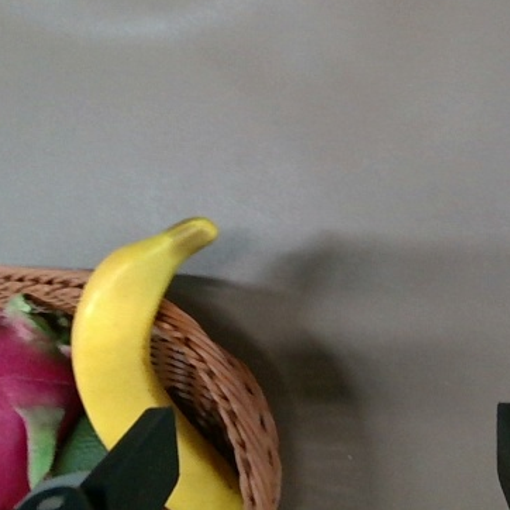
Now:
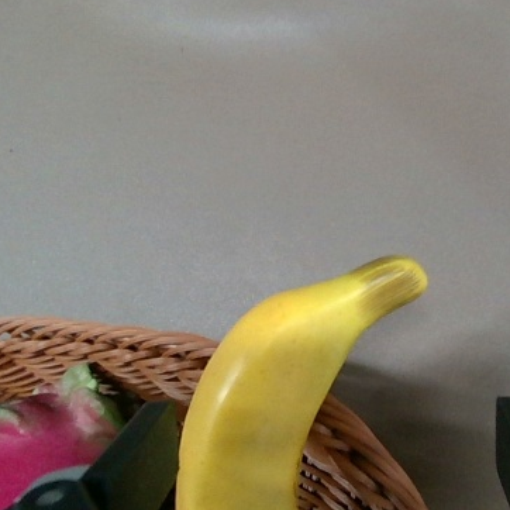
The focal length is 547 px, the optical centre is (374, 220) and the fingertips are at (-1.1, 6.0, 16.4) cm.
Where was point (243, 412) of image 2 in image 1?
[101, 322]
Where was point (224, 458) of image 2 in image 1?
[93, 353]
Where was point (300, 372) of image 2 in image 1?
[135, 296]
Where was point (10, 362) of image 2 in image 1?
out of view
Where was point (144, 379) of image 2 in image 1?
[63, 302]
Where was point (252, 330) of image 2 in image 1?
[101, 273]
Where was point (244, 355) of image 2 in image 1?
[98, 289]
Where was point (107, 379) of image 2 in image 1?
[39, 303]
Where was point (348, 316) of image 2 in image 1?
[163, 259]
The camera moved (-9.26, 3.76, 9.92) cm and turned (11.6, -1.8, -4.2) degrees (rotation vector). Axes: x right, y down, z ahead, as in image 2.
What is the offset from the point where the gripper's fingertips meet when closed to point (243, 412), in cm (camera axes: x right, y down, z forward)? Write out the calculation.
Same point in image 1: (101, 322)
Lens distortion: small
Corrected for the turn = (101, 322) rotated by (-11.6, 1.8, 4.2) degrees = (96, 419)
Disparity in x = 96 - 243 = -147 px
Pixels from centre = 96 - 374 = -278 px
Depth = (focal length × move right - pixels from centre × move ahead) / disparity = (547 × (-9.26) - (-278) × 9.92) / (-147) = (-5065.22 - (-2757.76)) / (-147) = -2307.46 / (-147) = 15.7 cm
Right of the camera = (x - centre x) × depth / focal length = (243 - 374) × 15.7 / 547 = -3.8 cm
Down from the camera = (y - centre y) × depth / focal length = (412 - 220) × 15.7 / 547 = 5.5 cm
Offset = (right, down, depth) - fingertips = (-3.8, 5.5, 15.7) - (-1.1, 6.0, 16.4) = (-2.7, -0.5, -0.7) cm
Would the fingertips close on that exact spot? maybe
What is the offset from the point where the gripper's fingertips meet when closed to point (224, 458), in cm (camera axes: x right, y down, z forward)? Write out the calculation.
Same point in image 1: (93, 353)
Lens distortion: small
Corrected for the turn = (93, 353) rotated by (-11.6, 1.8, 4.2) degrees = (82, 452)
Disparity in x = 82 - 224 = -142 px
Pixels from centre = 82 - 374 = -292 px
Depth = (focal length × move right - pixels from centre × move ahead) / disparity = (547 × (-9.26) - (-292) × 9.92) / (-142) = (-5065.22 - (-2896.64)) / (-142) = -2168.58 / (-142) = 15.3 cm
Right of the camera = (x - centre x) × depth / focal length = (224 - 374) × 15.3 / 547 = -4.2 cm
Down from the camera = (y - centre y) × depth / focal length = (458 - 220) × 15.3 / 547 = 6.7 cm
Offset = (right, down, depth) - fingertips = (-4.2, 6.7, 15.3) - (-1.1, 6.0, 16.4) = (-3.1, 0.7, -1.1) cm
Would the fingertips close on that exact spot? maybe
